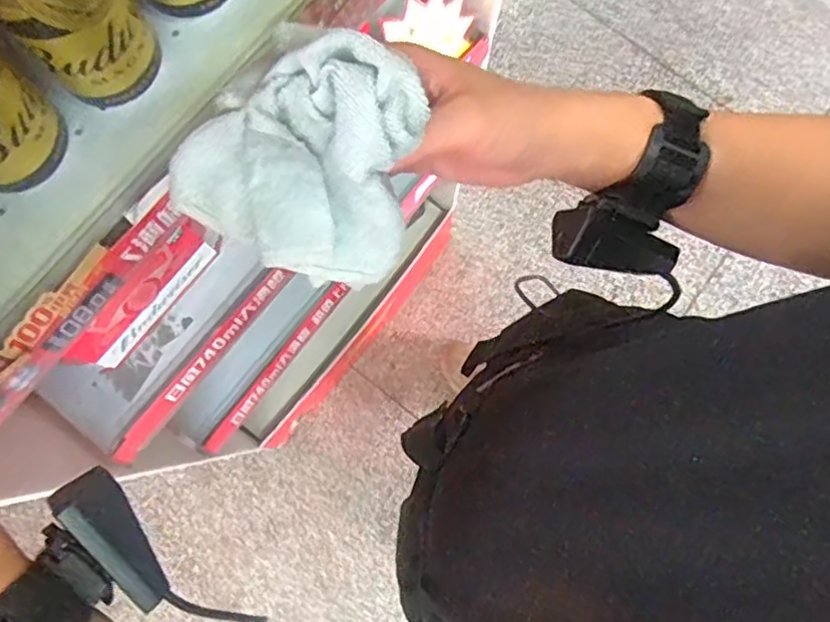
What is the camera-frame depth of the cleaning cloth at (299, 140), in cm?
30.9
